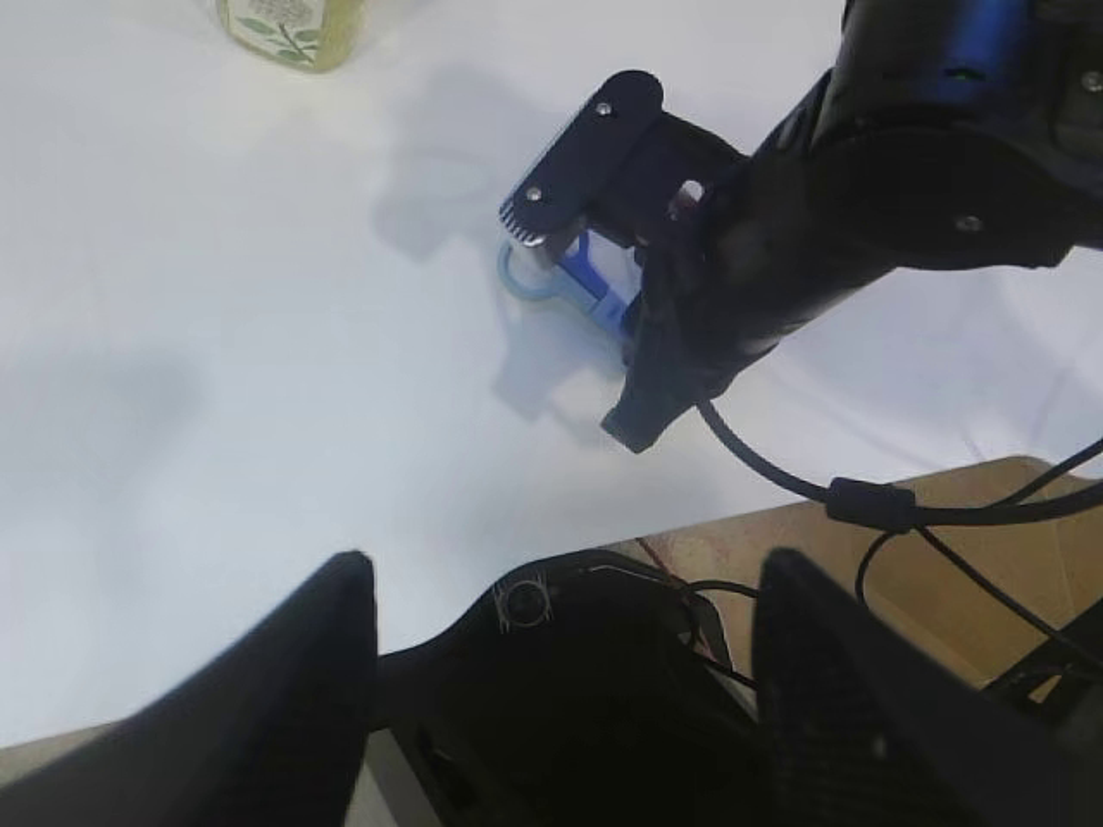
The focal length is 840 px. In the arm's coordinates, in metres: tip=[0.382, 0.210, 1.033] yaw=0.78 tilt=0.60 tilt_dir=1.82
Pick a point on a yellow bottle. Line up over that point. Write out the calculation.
Yellow bottle: at (307, 35)
Where the gripper would land: (361, 535)
Gap right in the picture ≈ -0.034 m
Gap up in the picture ≈ 0.213 m
Picture right, in the arm's axes = (cos(yaw), sin(yaw)) = (cos(0.78), sin(0.78)) = (0.711, 0.703)
Picture up, in the arm's axes = (-sin(yaw), cos(yaw)) = (-0.703, 0.711)
Move = gap right × picture right + gap up × picture up = -0.034 × (0.711, 0.703) + 0.213 × (-0.703, 0.711) = (-0.174, 0.128) m
New position = tip + move = (0.382, 0.210) + (-0.174, 0.128) = (0.208, 0.338) m
Distance to move = √((-0.174)² + 0.128²) = 0.216 m
Lined up before the move (within 0.02 m)? 0.216 ≥ 0.02, so no
